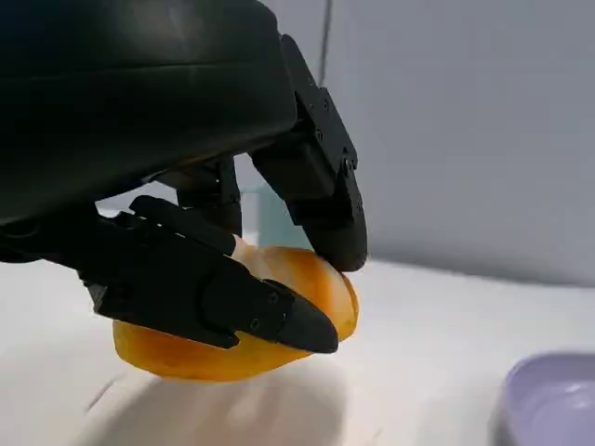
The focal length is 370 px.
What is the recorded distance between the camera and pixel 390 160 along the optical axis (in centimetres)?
42.9

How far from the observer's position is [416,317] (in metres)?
0.32

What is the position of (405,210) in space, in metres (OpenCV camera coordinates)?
(0.124, -0.017, 0.441)

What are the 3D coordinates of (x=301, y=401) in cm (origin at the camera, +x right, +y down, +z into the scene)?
(0.0, 10.1, 20.7)

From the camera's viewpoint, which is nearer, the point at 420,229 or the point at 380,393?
the point at 380,393

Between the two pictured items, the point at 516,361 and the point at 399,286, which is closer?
the point at 516,361

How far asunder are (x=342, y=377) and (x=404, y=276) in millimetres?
201

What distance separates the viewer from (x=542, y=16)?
33.8 centimetres

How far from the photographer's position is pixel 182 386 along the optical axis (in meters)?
0.21

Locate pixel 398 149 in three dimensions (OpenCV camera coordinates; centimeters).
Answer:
(11.0, -8.7, 42.2)

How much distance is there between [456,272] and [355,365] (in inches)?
9.81

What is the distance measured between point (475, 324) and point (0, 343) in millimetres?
352

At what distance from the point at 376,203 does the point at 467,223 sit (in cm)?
10.6

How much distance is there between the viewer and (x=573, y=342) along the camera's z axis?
291 millimetres

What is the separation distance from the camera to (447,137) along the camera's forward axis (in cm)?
40.0

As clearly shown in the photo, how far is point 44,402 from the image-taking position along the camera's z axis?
7.48 inches

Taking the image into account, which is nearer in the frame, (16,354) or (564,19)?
(16,354)

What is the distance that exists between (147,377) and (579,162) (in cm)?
42.9

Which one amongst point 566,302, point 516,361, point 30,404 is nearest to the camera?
point 30,404

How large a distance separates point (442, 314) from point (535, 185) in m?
0.18

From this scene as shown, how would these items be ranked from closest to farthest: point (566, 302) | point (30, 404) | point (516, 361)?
point (30, 404), point (516, 361), point (566, 302)

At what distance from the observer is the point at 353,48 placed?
401 millimetres

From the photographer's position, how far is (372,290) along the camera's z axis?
1.195ft
